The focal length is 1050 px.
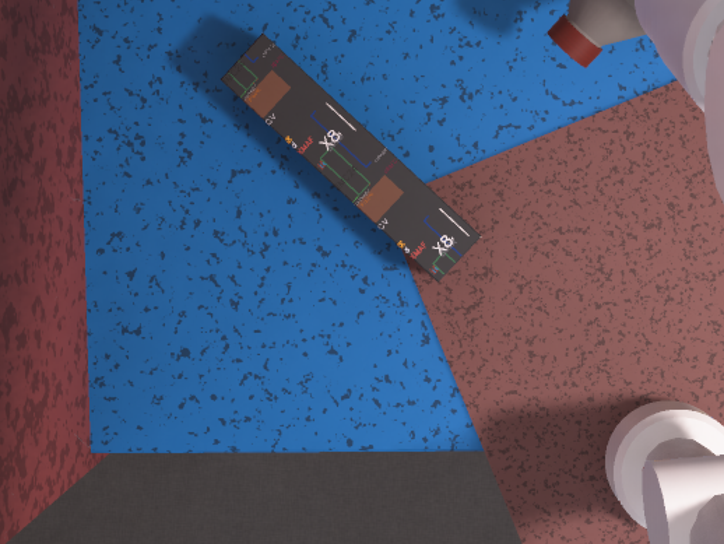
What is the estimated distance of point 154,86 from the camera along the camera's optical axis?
0.668 m

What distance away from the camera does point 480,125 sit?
661 mm

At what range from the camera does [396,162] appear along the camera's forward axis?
2.031 feet

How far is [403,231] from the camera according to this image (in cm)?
62.2

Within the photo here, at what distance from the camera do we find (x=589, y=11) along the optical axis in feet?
1.843

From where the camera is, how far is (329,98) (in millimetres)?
618

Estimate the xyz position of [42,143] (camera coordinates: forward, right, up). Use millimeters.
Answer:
(600, -184, 74)

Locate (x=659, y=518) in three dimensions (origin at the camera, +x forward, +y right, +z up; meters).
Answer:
(0.553, 0.155, -0.128)

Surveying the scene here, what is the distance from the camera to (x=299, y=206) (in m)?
0.669

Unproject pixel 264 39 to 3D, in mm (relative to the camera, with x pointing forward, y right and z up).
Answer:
(617, -58, 137)

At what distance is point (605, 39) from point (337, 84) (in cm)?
17.5

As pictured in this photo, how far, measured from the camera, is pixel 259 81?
0.619m

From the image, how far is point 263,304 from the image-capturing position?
2.214ft
